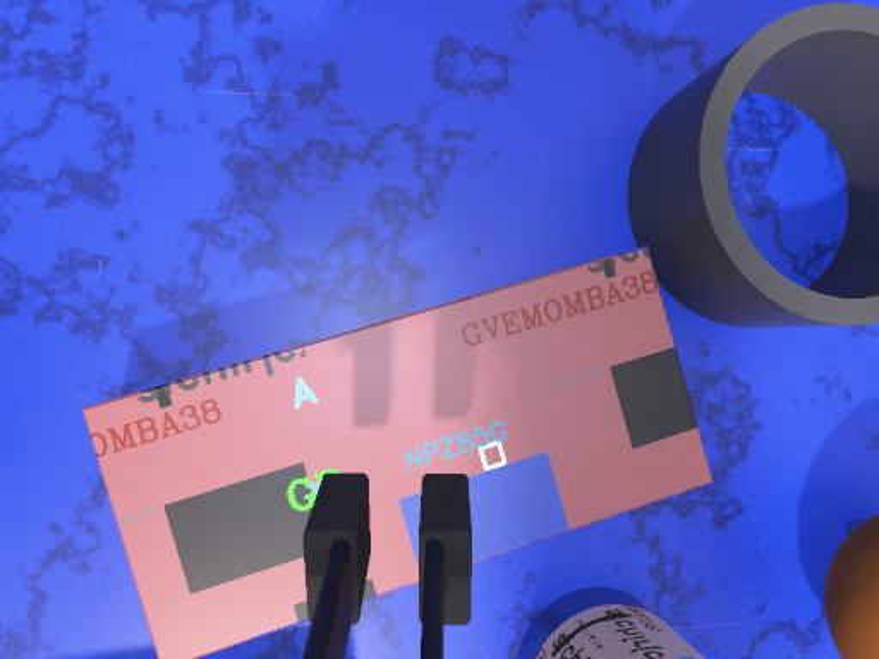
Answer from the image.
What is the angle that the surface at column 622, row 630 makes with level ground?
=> 90 deg
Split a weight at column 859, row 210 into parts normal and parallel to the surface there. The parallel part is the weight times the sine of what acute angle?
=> 90 deg
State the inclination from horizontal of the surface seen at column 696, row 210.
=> 90 deg
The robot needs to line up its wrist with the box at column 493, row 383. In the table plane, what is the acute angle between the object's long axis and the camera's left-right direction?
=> 16 deg
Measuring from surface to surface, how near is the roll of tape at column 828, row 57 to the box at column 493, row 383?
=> 0.4 inches
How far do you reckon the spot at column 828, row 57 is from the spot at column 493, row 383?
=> 5.7 inches
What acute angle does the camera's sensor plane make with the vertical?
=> 83 deg
